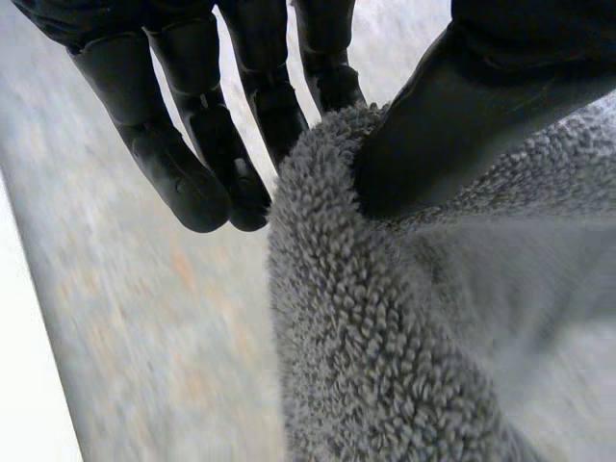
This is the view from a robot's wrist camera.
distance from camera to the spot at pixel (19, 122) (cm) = 66.4
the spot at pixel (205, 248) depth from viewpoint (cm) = 61.0
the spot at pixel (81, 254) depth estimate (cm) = 60.6
